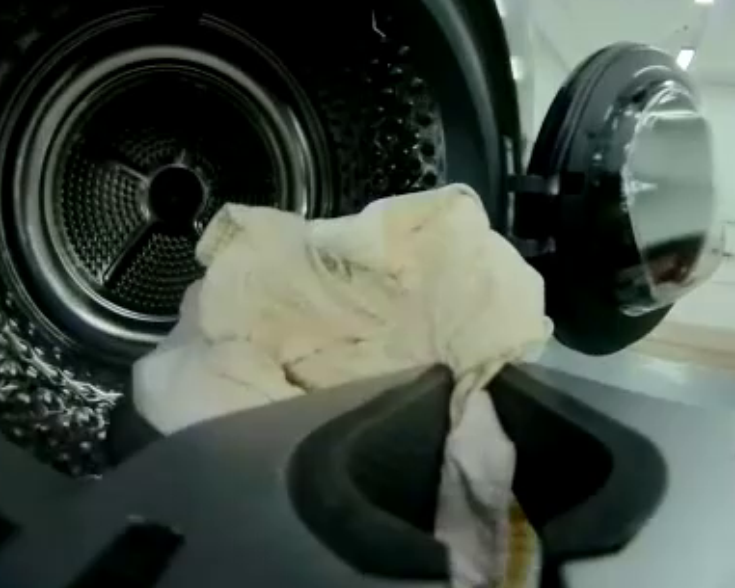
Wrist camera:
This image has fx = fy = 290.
<question>Along the optical axis, what's the offset from the spot at x=678, y=8 to the spot at x=556, y=70? Report lengths in cm.</question>
<answer>approximately 170.0 cm</answer>
<question>Along the optical axis, what's the offset from the spot at x=504, y=0 to the spot at x=573, y=12? Report lengths in cm.</question>
<answer>approximately 164.9 cm</answer>
<question>What's the spatial distance between the spot at x=282, y=97 and the spot at x=315, y=116? Report lengths in cm.</question>
<answer>approximately 7.2 cm</answer>
<question>Less than 100 cm from the camera: is that where the spot at x=315, y=116 is?</question>
<answer>yes</answer>
<question>Is the spot at x=282, y=97 more distant from the camera than 90 cm?</question>
<answer>no</answer>
